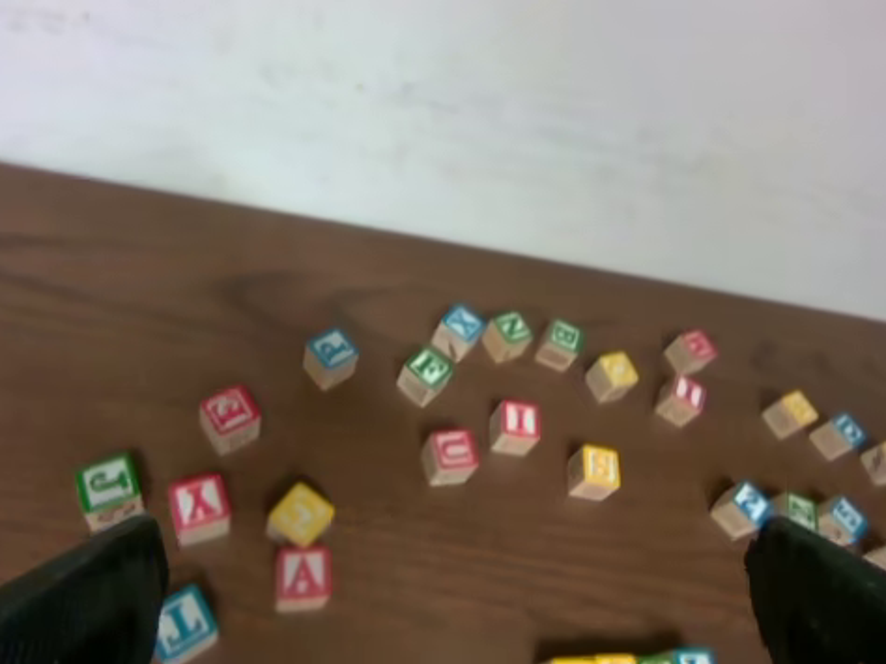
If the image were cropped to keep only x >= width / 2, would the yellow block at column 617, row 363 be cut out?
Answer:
no
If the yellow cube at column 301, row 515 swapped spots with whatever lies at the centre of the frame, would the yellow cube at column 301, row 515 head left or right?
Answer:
right
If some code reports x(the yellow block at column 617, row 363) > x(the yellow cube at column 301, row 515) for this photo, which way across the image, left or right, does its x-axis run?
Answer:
right
